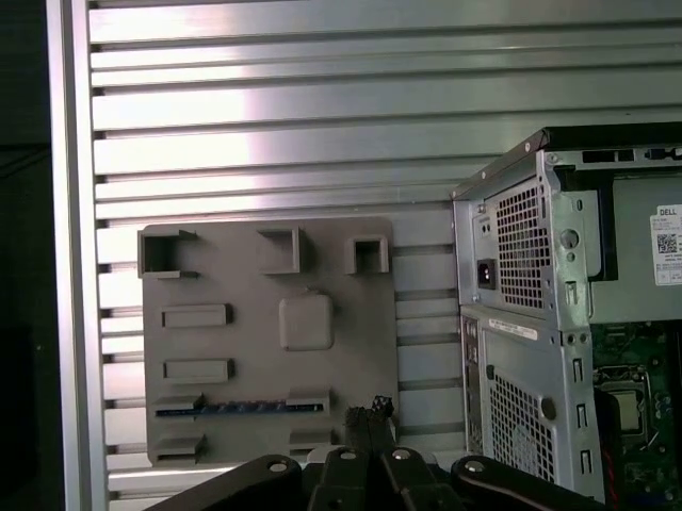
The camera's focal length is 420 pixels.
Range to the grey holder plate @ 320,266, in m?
About 0.37 m from the camera.
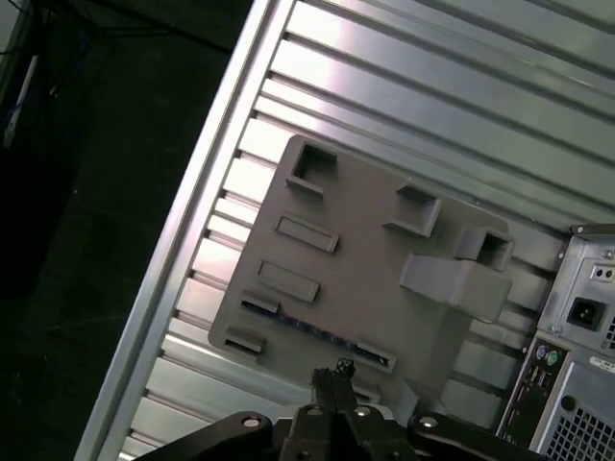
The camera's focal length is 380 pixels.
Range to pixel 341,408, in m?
About 0.12 m from the camera.
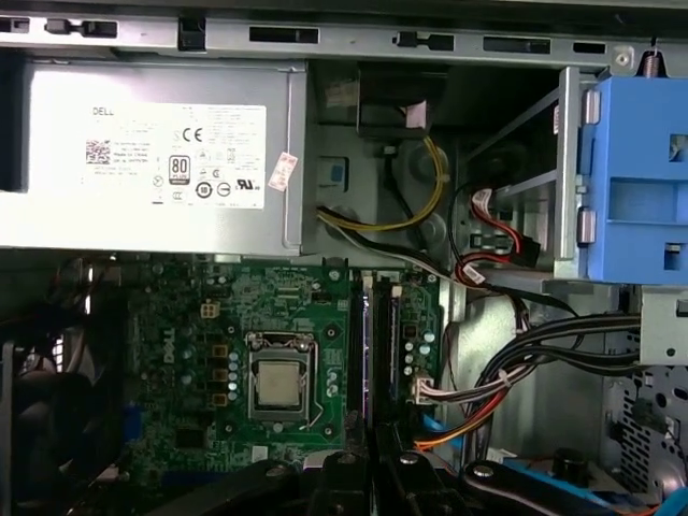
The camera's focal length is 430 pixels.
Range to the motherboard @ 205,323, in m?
About 0.32 m from the camera.
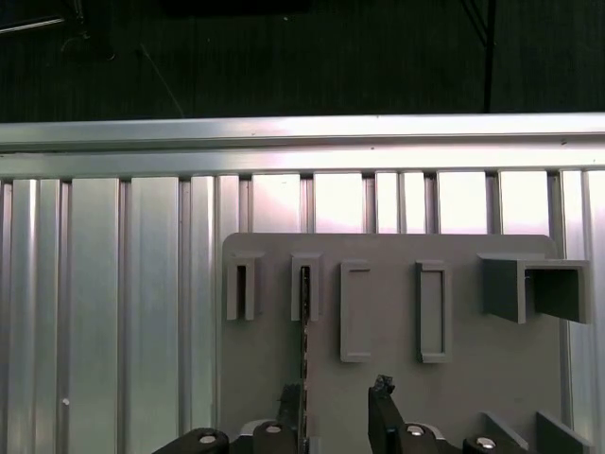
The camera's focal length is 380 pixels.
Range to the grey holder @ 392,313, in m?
About 0.23 m from the camera.
